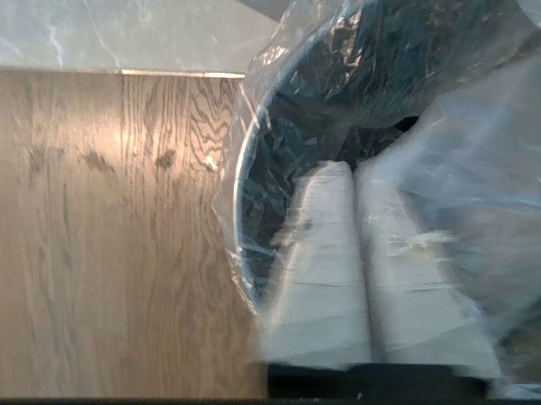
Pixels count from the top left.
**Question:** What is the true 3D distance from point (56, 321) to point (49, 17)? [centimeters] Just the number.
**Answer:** 52.6

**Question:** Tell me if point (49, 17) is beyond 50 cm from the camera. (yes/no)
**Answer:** Yes

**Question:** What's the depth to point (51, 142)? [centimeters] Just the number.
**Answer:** 71.1

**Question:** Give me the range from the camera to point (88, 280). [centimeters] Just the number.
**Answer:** 71.9

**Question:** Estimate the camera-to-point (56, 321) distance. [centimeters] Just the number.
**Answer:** 77.8

